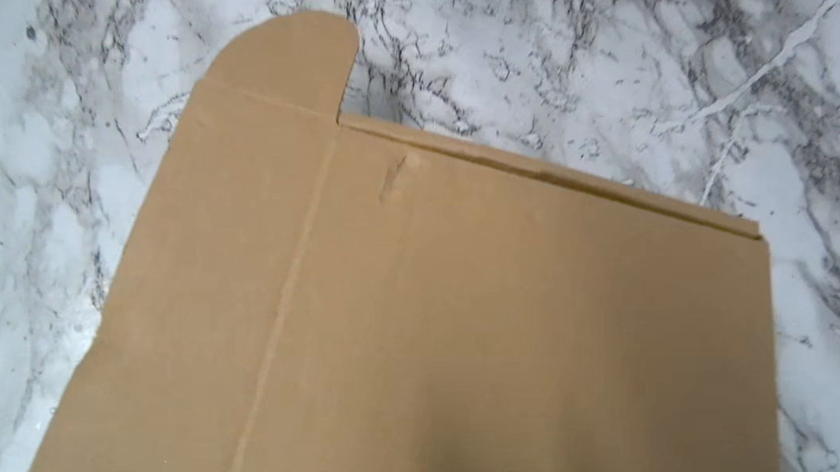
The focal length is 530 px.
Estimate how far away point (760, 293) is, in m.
0.17
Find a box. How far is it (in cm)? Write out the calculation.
Location: (415, 314)
Edge pixels: (86, 355), (772, 355)
Span in the image = 772 − 86 = 686 px
Physical span ≈ 20.3 cm
Depth = focal length × physical span / span in the image = 530 × 20.3 / 686 = 15.7 cm
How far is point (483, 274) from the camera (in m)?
0.16
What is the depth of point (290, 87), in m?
0.18
